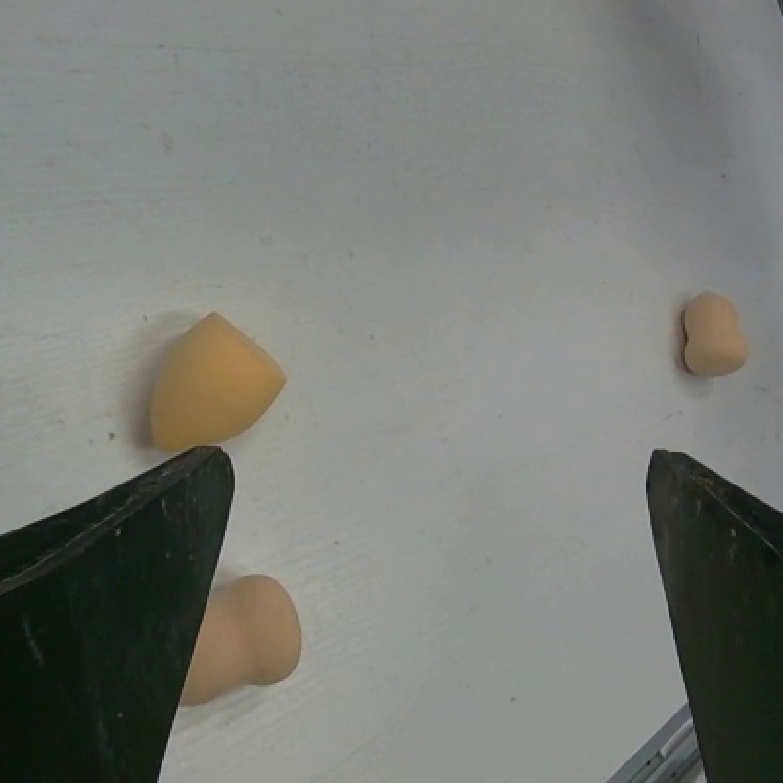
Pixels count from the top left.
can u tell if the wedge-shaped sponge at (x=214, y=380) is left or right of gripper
left
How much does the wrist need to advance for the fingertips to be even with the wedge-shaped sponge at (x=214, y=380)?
8.5 centimeters
